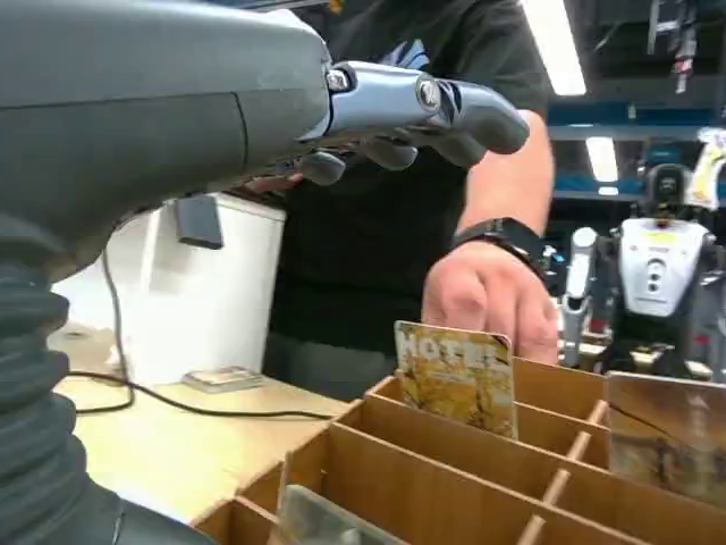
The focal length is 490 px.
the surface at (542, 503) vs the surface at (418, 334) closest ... The surface at (542, 503)
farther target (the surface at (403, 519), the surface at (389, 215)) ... The surface at (389, 215)
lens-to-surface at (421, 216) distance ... 70.0 centimeters
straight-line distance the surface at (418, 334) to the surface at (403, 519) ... 7.1 centimeters
